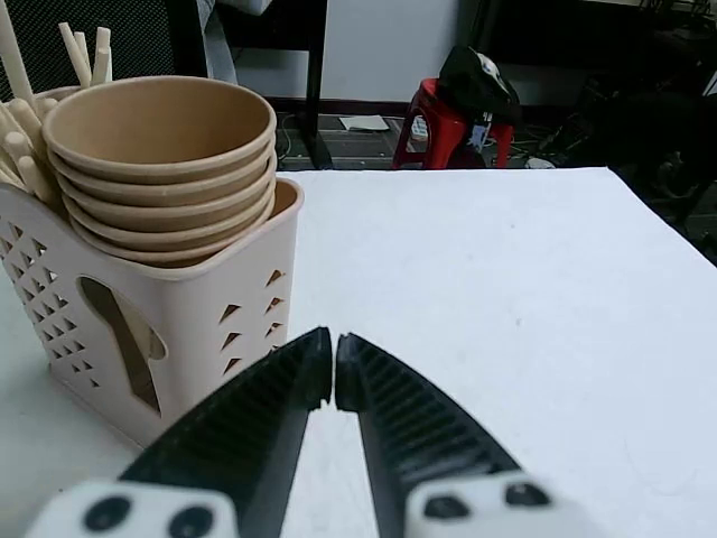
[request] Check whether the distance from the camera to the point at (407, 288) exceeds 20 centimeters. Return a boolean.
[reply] True
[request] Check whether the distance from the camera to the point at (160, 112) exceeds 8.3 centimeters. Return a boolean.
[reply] True
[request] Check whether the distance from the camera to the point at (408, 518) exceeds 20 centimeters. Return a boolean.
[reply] False
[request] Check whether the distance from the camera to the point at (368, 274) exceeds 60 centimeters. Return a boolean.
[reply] False
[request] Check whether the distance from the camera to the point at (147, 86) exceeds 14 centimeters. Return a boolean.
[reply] True
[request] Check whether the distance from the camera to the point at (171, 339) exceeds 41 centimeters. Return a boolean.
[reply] False
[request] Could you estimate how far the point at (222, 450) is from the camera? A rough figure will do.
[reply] 9 centimeters
